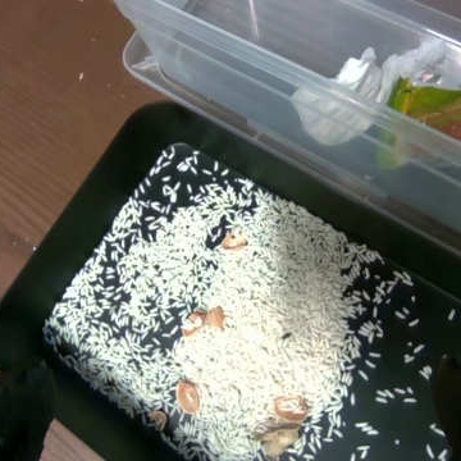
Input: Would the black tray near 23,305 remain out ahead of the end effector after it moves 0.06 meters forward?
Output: yes
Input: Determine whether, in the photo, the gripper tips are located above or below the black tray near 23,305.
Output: below
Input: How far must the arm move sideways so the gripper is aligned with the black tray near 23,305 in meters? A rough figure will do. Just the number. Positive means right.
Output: -0.13
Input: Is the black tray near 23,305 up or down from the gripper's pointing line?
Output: down
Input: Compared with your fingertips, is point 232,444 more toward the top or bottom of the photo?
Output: bottom
